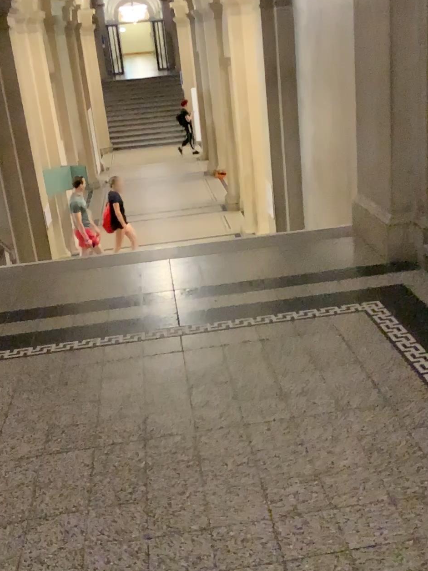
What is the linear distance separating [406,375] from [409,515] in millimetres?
969

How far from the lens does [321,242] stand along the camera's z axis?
15.6ft

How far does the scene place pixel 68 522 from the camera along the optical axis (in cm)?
243

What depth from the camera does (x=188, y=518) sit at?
94.1 inches

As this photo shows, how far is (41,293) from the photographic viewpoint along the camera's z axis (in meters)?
4.71

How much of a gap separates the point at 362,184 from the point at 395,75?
0.74 m

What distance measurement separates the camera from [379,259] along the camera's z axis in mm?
4566

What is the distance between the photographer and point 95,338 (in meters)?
3.95

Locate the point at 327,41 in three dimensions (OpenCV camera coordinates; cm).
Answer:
(78, -168, 497)

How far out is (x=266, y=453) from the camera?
2.71m

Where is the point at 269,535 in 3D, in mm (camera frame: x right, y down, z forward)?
(175, 782, 2263)

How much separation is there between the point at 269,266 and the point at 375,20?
1.66 meters

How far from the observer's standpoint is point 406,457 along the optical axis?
258 cm

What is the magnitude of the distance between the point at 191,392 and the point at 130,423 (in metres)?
0.34

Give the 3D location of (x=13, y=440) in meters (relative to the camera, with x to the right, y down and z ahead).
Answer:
(-0.81, 0.63, 2.98)

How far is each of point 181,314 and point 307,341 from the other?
85 cm

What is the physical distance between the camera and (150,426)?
299 cm
